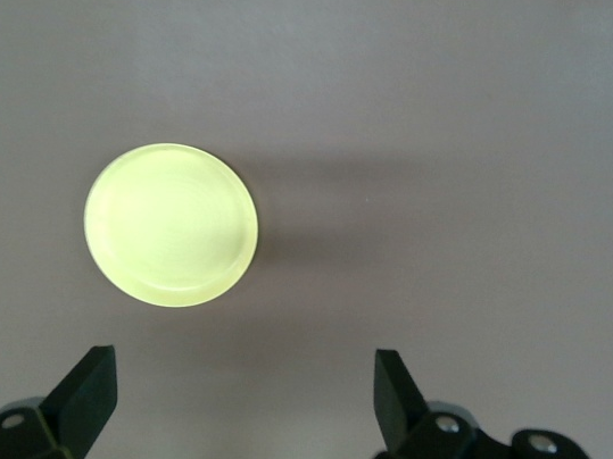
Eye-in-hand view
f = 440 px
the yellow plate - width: 7 in
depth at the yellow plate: 19 in
